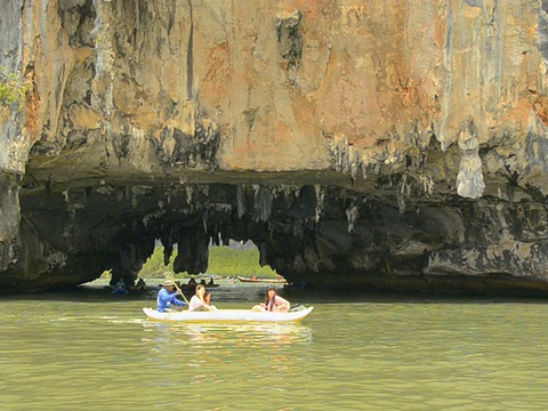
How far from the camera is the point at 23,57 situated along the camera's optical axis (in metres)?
20.7

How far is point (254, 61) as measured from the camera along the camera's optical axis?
2282cm

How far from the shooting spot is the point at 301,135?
919 inches

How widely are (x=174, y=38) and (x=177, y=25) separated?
0.36 metres

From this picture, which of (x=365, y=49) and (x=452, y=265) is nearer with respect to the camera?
(x=365, y=49)

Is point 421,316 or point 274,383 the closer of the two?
point 274,383

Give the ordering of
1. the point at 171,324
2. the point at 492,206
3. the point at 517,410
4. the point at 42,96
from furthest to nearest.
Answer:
the point at 492,206 → the point at 42,96 → the point at 171,324 → the point at 517,410

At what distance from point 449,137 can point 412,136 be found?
3.55 ft

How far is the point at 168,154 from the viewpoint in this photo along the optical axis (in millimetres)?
22960

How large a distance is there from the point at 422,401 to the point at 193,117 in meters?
15.6

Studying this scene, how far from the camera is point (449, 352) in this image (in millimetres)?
12130

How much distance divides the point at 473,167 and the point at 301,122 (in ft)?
16.4

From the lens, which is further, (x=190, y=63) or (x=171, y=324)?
(x=190, y=63)

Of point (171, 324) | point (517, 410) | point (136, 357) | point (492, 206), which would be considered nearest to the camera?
point (517, 410)

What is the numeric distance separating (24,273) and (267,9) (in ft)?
52.8

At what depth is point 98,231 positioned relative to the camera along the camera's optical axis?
3596 centimetres

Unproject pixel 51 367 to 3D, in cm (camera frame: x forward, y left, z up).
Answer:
(1049, 289, -211)

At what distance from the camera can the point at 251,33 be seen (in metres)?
22.6

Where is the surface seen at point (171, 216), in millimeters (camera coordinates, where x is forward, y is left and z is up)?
(37754, 4798, -509)

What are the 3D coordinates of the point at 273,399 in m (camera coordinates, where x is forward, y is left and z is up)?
(8.34, 0.01, -2.01)

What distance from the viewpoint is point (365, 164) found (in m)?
23.2

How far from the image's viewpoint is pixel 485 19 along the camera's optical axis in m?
21.9

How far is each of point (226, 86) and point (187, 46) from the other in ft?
5.09
